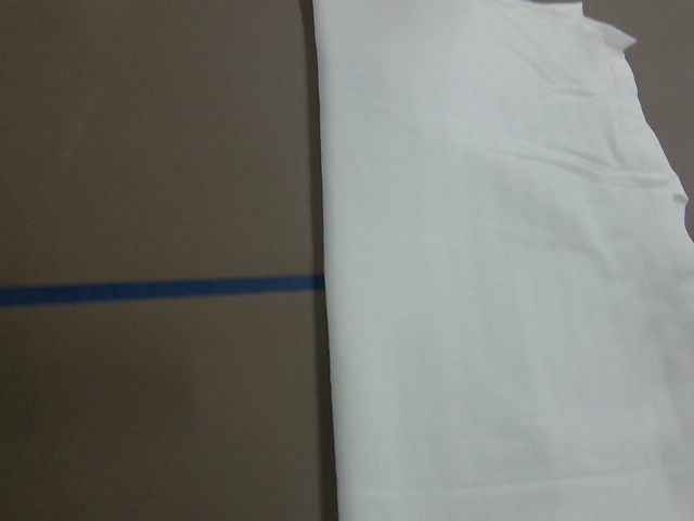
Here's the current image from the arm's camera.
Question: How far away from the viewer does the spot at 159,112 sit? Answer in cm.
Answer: 29.8 cm

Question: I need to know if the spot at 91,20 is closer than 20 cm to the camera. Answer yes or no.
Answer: No

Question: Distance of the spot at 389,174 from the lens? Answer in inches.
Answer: 13.3 in

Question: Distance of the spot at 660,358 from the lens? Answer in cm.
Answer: 37.2 cm

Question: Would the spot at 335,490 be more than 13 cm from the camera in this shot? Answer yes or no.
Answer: Yes

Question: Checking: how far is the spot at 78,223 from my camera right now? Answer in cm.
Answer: 26.1 cm

